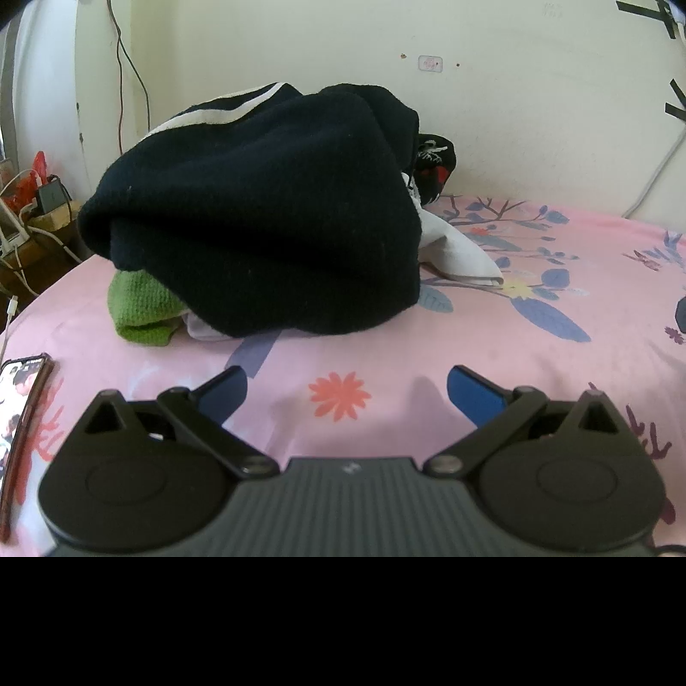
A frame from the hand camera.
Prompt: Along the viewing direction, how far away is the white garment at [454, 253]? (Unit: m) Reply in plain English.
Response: 0.244 metres.

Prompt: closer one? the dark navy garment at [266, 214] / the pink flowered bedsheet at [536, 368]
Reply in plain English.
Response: The dark navy garment is closest.

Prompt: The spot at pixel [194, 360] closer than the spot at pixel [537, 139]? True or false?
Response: true

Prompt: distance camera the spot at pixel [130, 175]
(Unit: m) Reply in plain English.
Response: I'd estimate 0.124 metres.

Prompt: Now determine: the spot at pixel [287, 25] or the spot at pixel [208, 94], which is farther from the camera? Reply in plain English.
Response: I'd go with the spot at pixel [208, 94].

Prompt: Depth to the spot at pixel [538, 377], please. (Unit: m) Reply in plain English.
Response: It's 0.163 metres away.

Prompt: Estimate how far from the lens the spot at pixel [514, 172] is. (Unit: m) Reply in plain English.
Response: The camera is 0.408 metres from the spot at pixel [514, 172].

